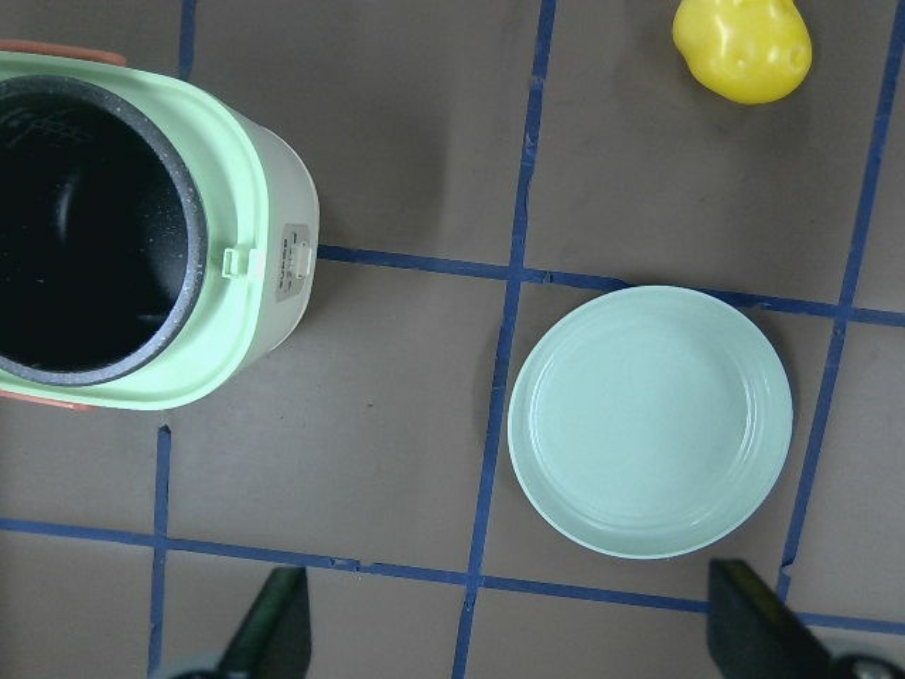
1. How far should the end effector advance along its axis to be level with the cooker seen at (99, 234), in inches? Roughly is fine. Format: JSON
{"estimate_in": 10}
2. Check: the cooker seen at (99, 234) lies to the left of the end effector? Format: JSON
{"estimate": true}
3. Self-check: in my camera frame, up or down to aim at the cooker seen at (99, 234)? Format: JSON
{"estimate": "up"}
